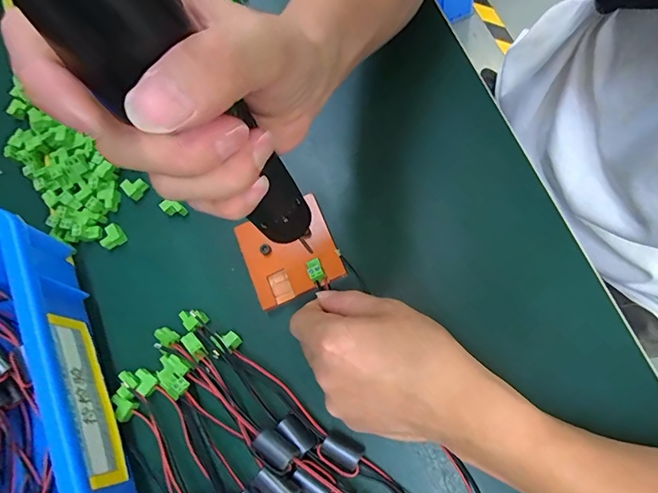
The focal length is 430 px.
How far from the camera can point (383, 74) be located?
14.88 inches

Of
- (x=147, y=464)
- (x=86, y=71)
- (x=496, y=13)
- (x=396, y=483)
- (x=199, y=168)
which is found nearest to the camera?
(x=86, y=71)

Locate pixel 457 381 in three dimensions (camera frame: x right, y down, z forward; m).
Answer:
(0.072, 0.076, 0.224)

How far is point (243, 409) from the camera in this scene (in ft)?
1.007

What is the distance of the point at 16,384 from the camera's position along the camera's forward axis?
1.136 ft

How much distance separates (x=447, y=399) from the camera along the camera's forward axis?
0.727ft

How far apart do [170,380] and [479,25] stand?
135.5 cm

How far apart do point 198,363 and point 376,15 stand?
0.281 metres

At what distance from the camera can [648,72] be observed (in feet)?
0.825

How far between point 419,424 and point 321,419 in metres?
0.095

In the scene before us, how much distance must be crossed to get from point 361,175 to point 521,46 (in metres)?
0.270

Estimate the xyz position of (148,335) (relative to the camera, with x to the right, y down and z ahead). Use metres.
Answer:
(-0.143, 0.074, 0.358)

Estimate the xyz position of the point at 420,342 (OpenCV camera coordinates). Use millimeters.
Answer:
(54, 57, 239)

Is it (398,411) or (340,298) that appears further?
(340,298)

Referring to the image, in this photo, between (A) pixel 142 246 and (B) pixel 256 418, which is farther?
(A) pixel 142 246

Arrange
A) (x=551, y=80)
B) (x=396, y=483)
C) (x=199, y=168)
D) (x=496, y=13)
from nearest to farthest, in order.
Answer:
1. (x=199, y=168)
2. (x=396, y=483)
3. (x=551, y=80)
4. (x=496, y=13)

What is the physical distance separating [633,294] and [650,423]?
19.4 centimetres

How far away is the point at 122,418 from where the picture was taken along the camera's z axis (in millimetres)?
333

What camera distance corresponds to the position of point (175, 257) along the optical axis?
0.385m

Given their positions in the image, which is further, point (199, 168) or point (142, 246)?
point (142, 246)

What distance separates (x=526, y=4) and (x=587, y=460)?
55.49 inches

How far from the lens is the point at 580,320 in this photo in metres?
0.280

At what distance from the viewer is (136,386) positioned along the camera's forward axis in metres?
0.337
